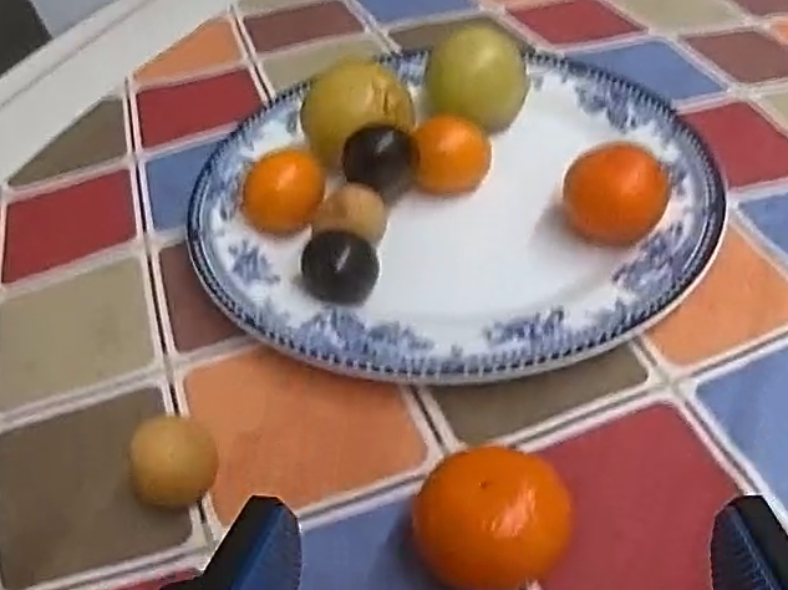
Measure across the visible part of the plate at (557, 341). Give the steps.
Actual span: about 20.8 cm
Opposite edges: (195, 270), (724, 179)
Apparent span = sqrt((724 - 195)^2 + (270 - 179)^2) = 537 px
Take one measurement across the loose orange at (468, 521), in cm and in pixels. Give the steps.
Actual span: about 4.0 cm
Opposite edges: (411, 521), (573, 521)
Apparent span = 573 - 411 = 162 px
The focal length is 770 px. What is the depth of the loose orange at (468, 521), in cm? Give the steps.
Depth = focal length * actual span / apparent span = 770 * 4.0 / 162 = 19.0 cm
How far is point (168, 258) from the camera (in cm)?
29.0
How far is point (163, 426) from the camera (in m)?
0.203
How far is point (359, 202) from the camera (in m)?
0.272
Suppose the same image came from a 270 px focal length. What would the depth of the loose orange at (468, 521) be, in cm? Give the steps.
Depth = focal length * actual span / apparent span = 270 * 4.0 / 162 = 6.7 cm
